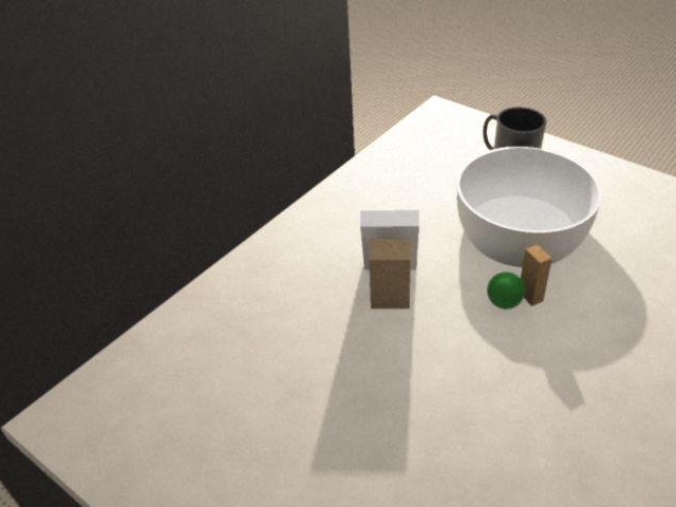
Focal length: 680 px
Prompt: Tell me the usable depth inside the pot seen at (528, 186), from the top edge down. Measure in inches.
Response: 3.6

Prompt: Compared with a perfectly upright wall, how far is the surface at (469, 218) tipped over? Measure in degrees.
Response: 3

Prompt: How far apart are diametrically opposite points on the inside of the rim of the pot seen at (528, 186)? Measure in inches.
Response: 8.8

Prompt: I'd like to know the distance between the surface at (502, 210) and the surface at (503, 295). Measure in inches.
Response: 9.9

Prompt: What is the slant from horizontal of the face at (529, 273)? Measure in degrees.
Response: 90

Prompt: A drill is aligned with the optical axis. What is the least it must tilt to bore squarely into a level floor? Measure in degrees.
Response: 48

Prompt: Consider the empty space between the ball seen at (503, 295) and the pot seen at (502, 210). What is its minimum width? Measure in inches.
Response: 1.6

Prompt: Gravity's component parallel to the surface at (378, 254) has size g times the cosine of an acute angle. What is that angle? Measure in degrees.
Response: 89

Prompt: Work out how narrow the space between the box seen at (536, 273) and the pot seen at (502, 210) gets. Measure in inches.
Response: 0.9

